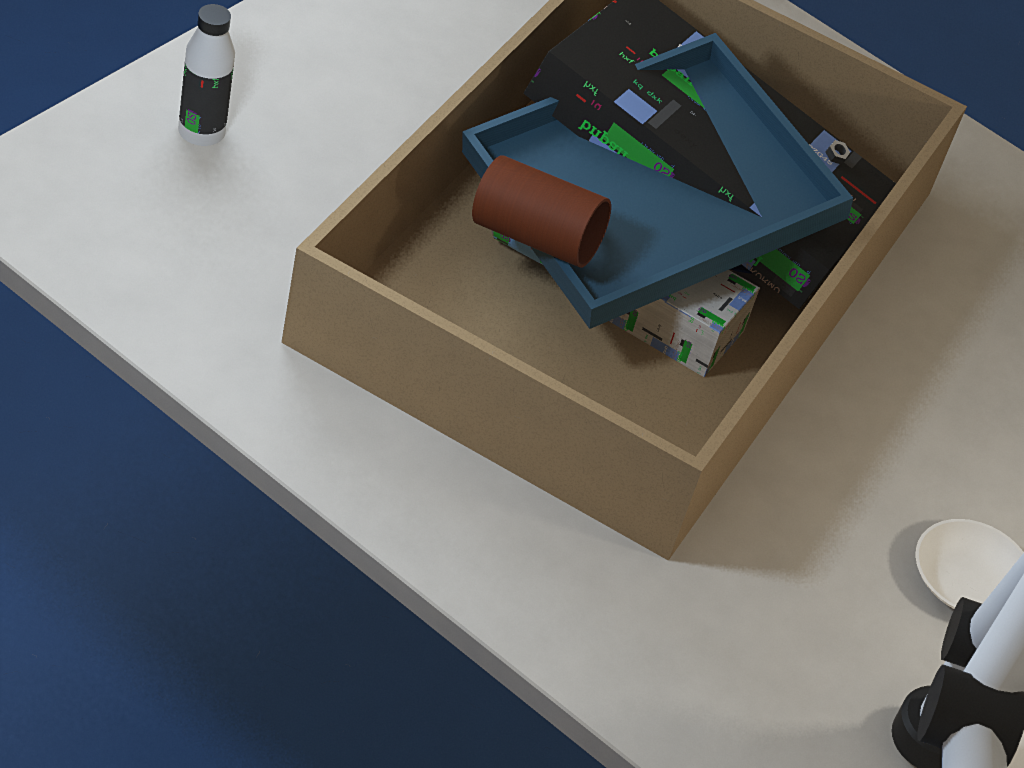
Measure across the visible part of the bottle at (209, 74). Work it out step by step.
Real size ≈ 4.4 cm
Edge pixels: (184, 72), (231, 77)
Apparent size = √((231 − 184)² + (77 − 72)²) = 47 px
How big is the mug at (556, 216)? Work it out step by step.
Real size ≈ 12.5 cm
Edge pixels: (479, 185), (603, 236)
Apparent size = √((603 − 479)² + (236 − 185)²) = 134 px
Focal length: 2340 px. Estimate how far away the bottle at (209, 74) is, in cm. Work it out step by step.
Depth = focal length × real size / apparent size = 2340 × 4.4 / 47 = 219.1 cm
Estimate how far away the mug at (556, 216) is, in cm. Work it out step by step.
Depth = focal length × real size / apparent size = 2340 × 12.5 / 134 = 218.3 cm
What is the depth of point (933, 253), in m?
2.341
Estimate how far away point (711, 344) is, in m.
2.131
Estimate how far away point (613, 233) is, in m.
2.148
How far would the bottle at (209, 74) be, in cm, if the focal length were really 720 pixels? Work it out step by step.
Depth = focal length × real size / apparent size = 720 × 4.4 / 47 = 67.4 cm
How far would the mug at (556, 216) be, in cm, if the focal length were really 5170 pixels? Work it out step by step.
Depth = focal length × real size / apparent size = 5170 × 12.5 / 134 = 482.3 cm
